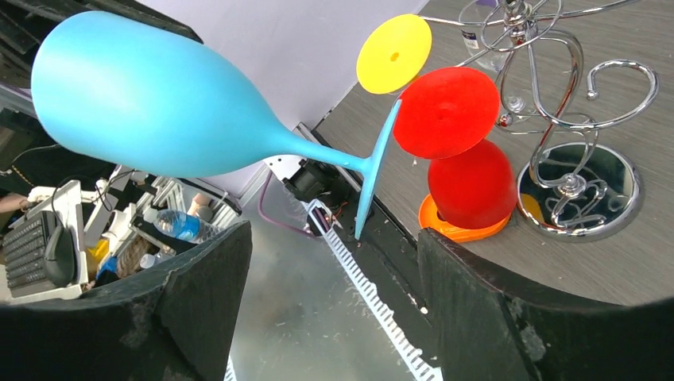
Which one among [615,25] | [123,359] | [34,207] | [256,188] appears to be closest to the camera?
[123,359]

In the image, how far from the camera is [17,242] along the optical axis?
0.632 m

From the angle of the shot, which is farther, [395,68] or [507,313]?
[395,68]

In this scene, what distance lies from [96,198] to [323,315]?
1.722 feet

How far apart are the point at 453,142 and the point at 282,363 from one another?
23.39 inches

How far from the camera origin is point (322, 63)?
0.892m

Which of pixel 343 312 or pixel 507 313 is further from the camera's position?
pixel 343 312

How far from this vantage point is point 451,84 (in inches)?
9.70

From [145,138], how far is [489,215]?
11.62 inches

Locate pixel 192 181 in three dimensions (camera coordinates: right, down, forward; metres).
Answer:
(-0.376, -0.026, 0.881)

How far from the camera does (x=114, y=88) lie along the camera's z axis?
0.154 meters

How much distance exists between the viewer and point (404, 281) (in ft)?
1.895

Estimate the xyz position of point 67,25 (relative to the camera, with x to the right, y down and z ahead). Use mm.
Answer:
(-126, -77, 158)

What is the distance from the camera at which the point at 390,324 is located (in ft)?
1.836

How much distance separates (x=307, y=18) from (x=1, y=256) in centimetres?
80.0

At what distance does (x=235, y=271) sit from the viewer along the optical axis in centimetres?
12.7

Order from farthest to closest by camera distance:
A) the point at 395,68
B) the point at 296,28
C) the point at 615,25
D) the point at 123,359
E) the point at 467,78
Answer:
the point at 296,28
the point at 615,25
the point at 395,68
the point at 467,78
the point at 123,359

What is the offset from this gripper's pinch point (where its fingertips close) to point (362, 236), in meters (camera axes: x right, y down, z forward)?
(0.049, 0.071, 0.517)

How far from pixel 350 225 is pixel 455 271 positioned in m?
0.595

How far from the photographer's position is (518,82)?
1.961 feet

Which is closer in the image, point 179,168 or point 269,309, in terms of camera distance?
point 179,168

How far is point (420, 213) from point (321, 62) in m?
0.515

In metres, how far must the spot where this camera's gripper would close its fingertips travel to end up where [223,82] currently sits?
0.092

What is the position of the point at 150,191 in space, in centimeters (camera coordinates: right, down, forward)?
(-74.7, 0.1, 135.6)

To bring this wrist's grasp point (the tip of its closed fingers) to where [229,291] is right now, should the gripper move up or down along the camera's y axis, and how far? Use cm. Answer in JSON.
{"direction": "down", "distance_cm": 1.8}

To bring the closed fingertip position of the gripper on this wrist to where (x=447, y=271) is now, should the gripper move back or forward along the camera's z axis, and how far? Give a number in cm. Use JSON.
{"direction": "back", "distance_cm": 4.4}

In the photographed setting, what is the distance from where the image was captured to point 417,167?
0.658 metres
